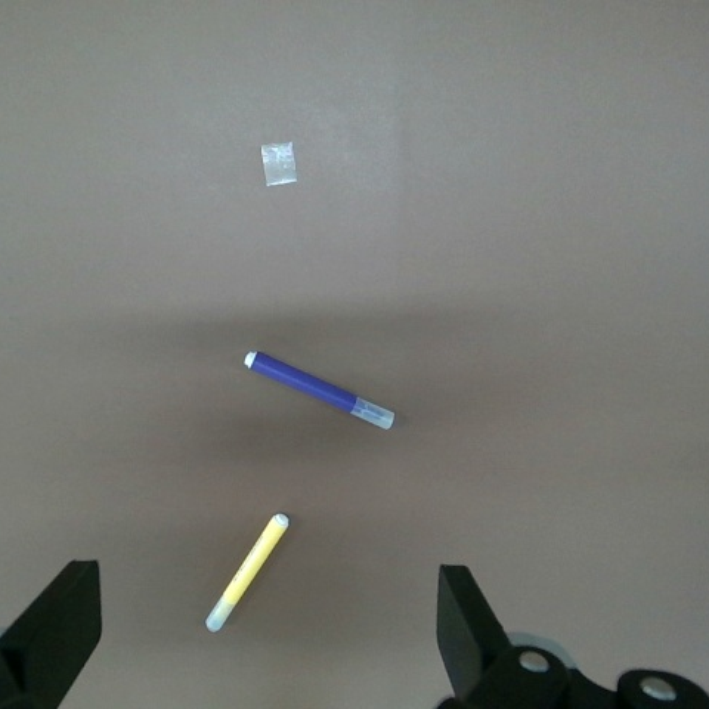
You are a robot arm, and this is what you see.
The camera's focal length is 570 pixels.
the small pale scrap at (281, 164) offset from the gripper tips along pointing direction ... 0.29 metres
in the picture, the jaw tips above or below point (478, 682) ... above
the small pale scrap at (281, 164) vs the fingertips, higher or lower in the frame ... higher
